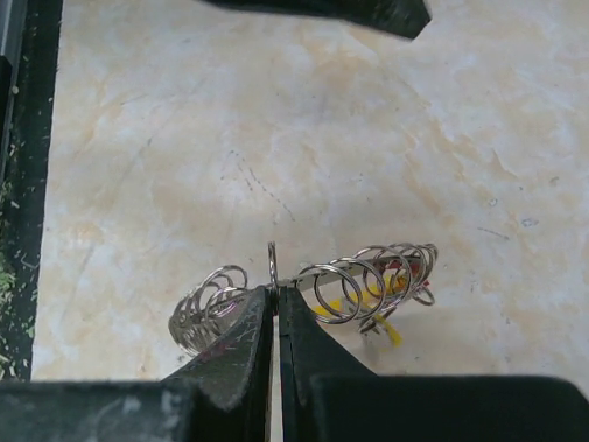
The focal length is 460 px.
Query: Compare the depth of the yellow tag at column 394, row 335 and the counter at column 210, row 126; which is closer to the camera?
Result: The yellow tag.
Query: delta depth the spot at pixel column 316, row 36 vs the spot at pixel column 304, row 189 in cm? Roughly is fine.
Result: About 6 cm.
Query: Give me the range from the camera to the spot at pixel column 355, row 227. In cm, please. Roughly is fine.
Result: About 29 cm.
